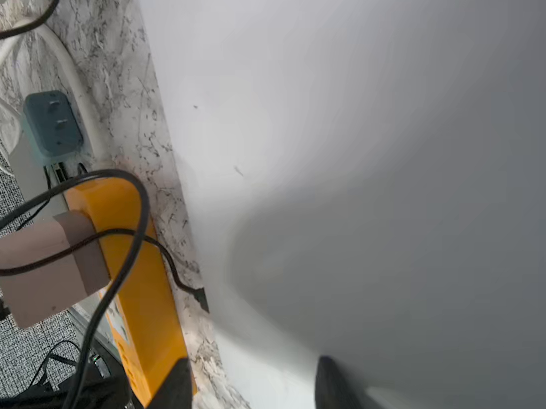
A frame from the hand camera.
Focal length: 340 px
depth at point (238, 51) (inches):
3.1
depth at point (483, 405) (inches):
2.9
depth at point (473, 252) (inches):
2.5
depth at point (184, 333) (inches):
8.7
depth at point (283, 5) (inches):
2.6
